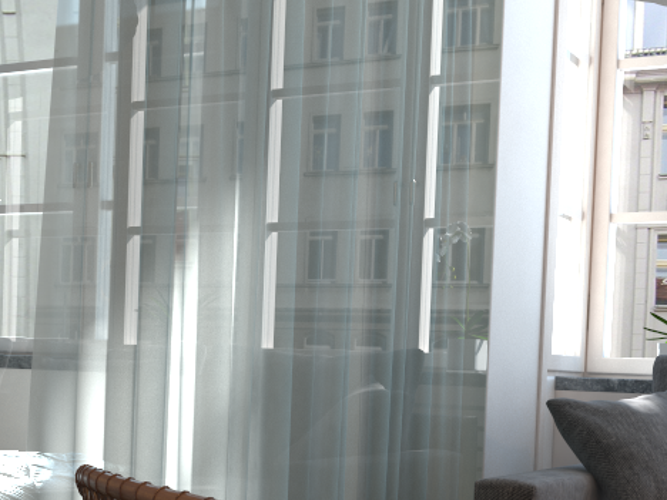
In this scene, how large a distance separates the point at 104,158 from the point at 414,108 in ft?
4.08

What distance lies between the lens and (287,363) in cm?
259

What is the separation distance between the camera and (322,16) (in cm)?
275

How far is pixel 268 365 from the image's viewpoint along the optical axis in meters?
2.52

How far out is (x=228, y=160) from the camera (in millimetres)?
2406

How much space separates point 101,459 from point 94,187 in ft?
1.45

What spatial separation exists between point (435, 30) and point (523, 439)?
52.4 inches

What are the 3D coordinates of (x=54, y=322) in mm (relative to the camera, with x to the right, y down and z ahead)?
(-432, 112, 1950)

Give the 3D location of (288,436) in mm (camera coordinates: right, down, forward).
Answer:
(-93, 386, 2589)

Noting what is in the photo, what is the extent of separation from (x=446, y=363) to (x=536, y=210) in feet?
2.74

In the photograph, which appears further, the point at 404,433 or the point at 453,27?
the point at 453,27

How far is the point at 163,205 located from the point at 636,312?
61927 mm

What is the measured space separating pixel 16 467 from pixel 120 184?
0.51 m

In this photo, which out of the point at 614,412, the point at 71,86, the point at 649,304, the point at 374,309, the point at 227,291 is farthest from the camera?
the point at 649,304

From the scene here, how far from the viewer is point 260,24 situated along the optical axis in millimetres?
2517

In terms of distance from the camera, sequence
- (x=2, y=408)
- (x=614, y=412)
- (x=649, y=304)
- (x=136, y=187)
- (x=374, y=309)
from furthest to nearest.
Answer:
(x=649, y=304)
(x=614, y=412)
(x=374, y=309)
(x=136, y=187)
(x=2, y=408)

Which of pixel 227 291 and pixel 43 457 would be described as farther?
pixel 227 291

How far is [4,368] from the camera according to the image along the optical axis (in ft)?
6.05

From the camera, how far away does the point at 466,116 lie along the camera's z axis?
11.4ft

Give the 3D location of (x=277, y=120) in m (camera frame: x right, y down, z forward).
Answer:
(-0.11, -0.25, 2.57)

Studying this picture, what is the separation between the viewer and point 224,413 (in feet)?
7.79

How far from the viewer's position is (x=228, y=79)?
7.91 ft

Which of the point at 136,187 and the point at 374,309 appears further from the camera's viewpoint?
the point at 374,309
